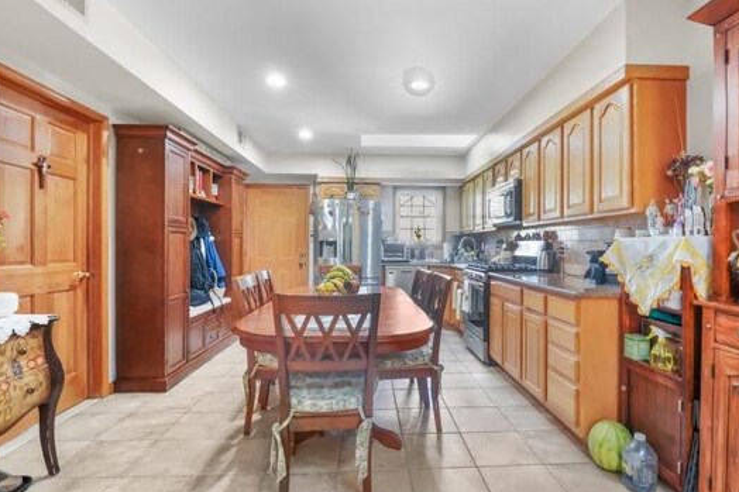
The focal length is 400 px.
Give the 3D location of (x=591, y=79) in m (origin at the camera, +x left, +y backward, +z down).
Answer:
(-1.43, -2.47, -1.07)

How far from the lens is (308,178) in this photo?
247 inches

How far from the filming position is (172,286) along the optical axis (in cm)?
332

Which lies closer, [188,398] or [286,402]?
[286,402]

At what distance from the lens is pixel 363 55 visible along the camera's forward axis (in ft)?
9.30

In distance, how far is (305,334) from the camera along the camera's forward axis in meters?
1.80

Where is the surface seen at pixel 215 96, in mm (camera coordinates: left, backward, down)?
(1406, -3711, -1379)

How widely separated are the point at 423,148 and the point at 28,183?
4070 millimetres

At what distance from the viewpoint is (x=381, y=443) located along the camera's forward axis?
2.24 meters

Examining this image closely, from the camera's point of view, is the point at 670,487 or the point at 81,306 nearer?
the point at 670,487

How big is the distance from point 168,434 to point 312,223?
4002mm

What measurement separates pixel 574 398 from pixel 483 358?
153 cm

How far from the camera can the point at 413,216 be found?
6.32 metres

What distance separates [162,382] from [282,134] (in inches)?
119

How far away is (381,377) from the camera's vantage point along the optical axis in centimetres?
227

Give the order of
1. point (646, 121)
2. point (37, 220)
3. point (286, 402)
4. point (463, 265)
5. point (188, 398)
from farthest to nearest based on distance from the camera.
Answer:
1. point (463, 265)
2. point (188, 398)
3. point (37, 220)
4. point (646, 121)
5. point (286, 402)

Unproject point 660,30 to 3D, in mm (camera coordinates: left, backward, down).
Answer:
(-1645, -2138, -1219)

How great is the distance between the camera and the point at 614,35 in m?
2.23

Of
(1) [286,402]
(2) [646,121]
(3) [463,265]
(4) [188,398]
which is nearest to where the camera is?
(1) [286,402]

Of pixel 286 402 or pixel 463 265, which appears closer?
pixel 286 402

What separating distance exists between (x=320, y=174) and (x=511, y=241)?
2.93 meters

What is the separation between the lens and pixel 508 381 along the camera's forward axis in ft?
10.9

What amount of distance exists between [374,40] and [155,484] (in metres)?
2.78
